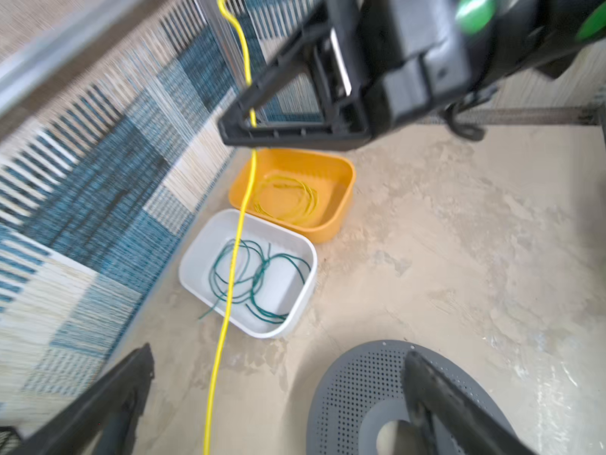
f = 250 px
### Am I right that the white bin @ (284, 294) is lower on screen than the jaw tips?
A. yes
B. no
B.

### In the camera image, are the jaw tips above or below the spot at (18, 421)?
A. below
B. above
B.

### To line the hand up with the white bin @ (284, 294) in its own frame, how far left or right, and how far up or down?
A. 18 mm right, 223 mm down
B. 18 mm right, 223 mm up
A.

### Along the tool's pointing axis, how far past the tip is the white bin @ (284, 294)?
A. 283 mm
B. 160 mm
A.

